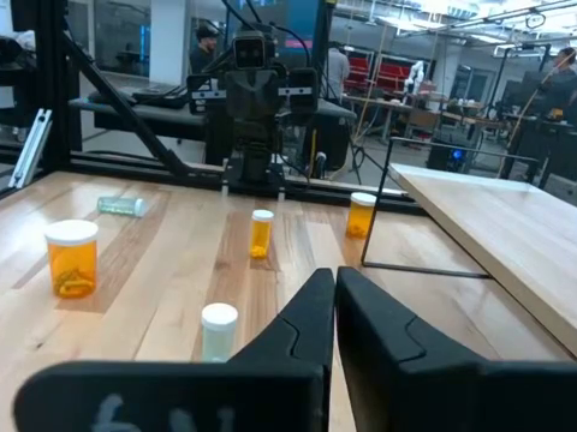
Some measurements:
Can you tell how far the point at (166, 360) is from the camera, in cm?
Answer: 32.2 cm
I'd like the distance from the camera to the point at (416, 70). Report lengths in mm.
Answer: 4367 mm
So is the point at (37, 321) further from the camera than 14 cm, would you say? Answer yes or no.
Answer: yes
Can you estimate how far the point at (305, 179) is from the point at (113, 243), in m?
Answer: 0.442 m
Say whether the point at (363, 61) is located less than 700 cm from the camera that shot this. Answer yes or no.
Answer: yes
